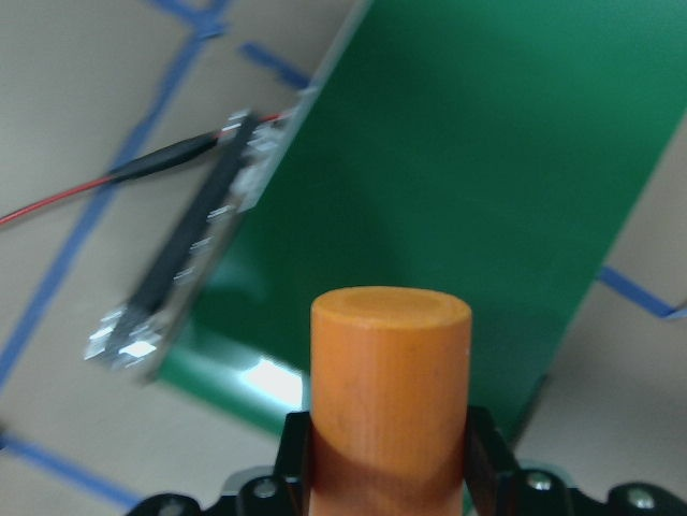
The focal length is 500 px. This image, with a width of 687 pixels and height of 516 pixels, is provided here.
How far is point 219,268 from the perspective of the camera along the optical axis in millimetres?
202

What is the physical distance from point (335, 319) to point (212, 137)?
0.551 ft

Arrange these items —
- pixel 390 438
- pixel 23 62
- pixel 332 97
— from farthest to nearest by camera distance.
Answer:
pixel 23 62 → pixel 332 97 → pixel 390 438

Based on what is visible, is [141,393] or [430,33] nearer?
[430,33]

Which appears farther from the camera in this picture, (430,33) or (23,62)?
(23,62)

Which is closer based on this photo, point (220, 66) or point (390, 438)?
point (390, 438)

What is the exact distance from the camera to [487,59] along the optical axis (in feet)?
0.681

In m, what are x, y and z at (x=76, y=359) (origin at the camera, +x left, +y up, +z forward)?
(0.146, -0.054, 0.268)

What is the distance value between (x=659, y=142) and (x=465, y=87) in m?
0.090

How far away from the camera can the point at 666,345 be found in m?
0.309

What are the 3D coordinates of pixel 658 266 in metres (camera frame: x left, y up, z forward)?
(-0.192, -0.004, 0.305)

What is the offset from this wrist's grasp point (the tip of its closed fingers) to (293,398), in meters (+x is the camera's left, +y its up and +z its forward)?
(0.034, 0.000, 0.046)

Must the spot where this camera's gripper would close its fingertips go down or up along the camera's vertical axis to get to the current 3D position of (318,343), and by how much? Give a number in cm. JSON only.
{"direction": "up", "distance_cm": 3.4}

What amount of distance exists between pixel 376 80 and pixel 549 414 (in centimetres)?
22.4

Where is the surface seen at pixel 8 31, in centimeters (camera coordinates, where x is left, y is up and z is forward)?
(17.5, 11.8, 25.6)

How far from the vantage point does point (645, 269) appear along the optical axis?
30.4 centimetres

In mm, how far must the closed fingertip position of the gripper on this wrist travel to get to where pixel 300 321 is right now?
64

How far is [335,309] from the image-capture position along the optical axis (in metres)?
0.140

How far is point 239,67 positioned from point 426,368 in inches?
8.19

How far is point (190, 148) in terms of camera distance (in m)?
0.262

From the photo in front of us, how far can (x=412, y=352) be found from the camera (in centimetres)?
12.9

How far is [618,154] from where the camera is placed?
0.707 ft

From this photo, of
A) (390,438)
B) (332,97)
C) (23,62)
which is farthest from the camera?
(23,62)

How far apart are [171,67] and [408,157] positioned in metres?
0.146

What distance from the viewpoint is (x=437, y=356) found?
131mm

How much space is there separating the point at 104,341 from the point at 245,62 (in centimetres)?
16.1

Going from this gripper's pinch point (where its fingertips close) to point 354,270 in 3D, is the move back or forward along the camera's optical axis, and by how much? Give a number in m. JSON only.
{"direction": "forward", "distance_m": 0.046}
